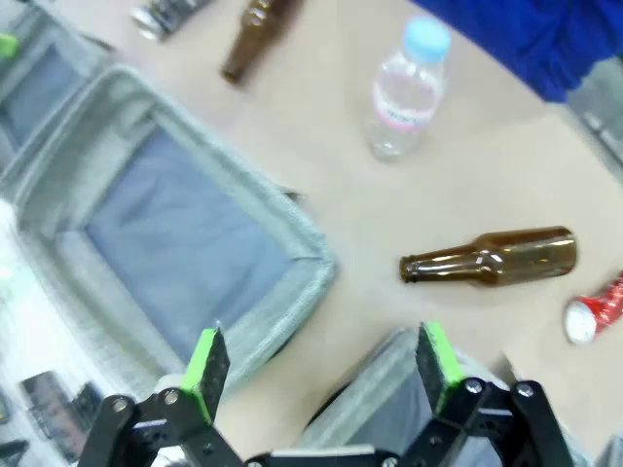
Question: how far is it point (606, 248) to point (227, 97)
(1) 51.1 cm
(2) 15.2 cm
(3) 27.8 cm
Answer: (1)

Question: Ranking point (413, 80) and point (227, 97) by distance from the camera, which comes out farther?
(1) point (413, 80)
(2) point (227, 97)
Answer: (2)

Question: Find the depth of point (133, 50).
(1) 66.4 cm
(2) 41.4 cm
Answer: (2)

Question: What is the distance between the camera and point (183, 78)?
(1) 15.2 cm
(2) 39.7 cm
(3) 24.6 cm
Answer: (2)

